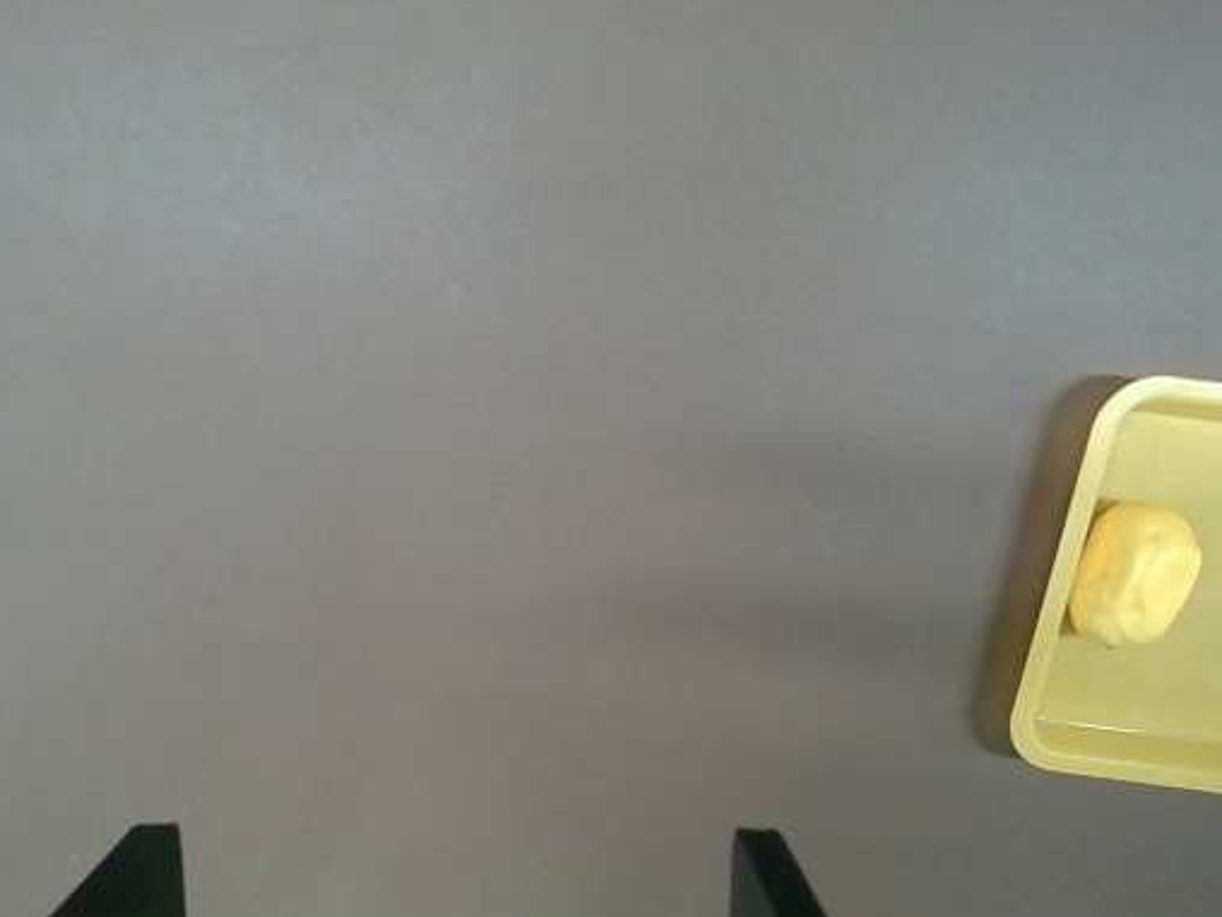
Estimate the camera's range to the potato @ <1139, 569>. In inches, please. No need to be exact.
About 22 in from the camera.
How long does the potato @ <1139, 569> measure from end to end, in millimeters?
Around 88 mm, longest side.
